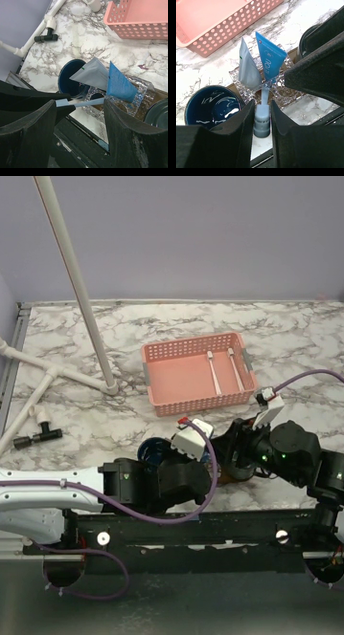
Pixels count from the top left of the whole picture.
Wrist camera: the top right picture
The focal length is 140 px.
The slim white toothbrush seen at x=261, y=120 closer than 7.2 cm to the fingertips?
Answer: yes
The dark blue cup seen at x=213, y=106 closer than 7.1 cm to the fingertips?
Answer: no
